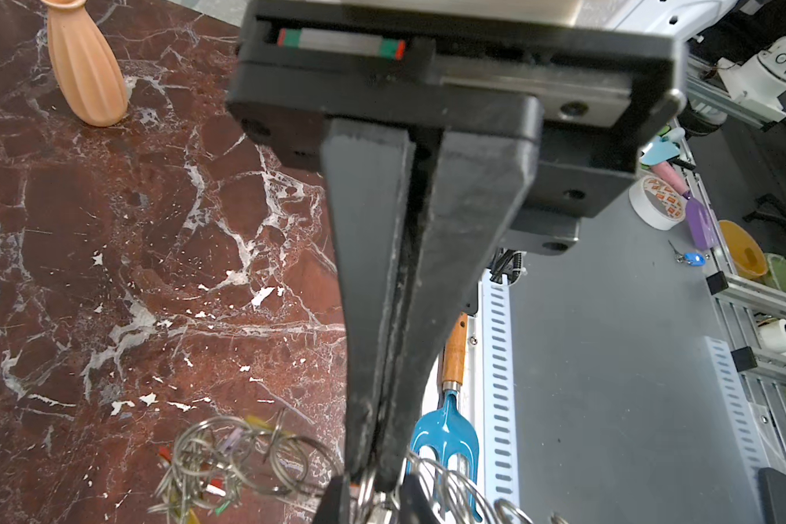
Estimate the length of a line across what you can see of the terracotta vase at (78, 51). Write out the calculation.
Real size ~ 5.7 cm
Edge pixels: (51, 63), (106, 40)
Size in pixels = sqrt((106 - 51)**2 + (63 - 40)**2) = 60 px
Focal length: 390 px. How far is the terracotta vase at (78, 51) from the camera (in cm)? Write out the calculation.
Distance from the camera = focal length * real size / size in pixels = 390 * 5.7 / 60 = 37.0 cm
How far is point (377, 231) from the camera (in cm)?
8.6
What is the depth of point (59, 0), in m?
0.348
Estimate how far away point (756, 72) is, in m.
0.967
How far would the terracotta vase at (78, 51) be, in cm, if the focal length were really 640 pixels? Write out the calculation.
Distance from the camera = focal length * real size / size in pixels = 640 * 5.7 / 60 = 60.8 cm
